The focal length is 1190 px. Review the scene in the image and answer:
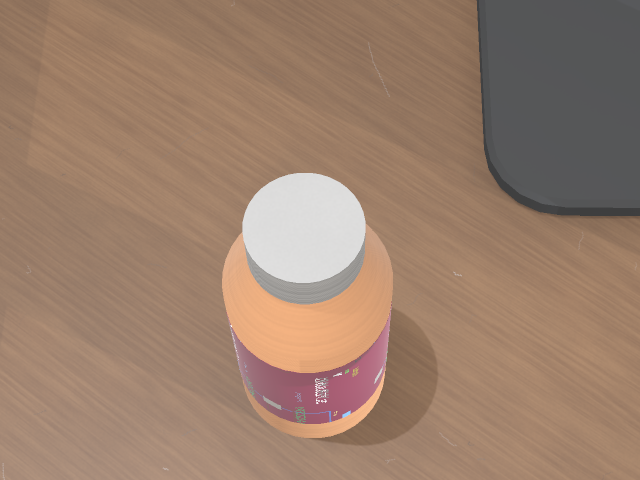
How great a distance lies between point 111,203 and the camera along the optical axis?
0.41 meters

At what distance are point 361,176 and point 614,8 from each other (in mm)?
111

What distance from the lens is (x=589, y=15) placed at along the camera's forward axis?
428 mm

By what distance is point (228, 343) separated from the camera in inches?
15.20

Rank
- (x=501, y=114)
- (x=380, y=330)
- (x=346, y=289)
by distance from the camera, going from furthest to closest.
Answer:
1. (x=501, y=114)
2. (x=380, y=330)
3. (x=346, y=289)

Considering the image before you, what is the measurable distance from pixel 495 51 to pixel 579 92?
0.03 m

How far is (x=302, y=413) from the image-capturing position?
0.35 meters

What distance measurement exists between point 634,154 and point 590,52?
0.141 ft

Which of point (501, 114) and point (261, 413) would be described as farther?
point (501, 114)

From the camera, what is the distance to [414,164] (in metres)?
0.41

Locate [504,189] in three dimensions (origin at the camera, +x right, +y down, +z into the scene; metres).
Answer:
(0.063, -0.017, 0.405)

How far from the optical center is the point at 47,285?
0.40 meters

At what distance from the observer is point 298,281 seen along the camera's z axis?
28.4cm

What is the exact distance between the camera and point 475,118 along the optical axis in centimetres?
42.1

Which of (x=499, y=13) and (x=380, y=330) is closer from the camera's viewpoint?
(x=380, y=330)

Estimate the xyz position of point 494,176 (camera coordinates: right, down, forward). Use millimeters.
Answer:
(60, -22, 408)

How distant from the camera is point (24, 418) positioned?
37.6 centimetres

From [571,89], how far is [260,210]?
16.5 cm

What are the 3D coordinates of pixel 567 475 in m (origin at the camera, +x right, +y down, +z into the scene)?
(0.076, 0.072, 0.365)

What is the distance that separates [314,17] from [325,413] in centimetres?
16.2

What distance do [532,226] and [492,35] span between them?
7.2 centimetres

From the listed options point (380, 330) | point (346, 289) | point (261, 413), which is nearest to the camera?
point (346, 289)

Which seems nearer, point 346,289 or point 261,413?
point 346,289
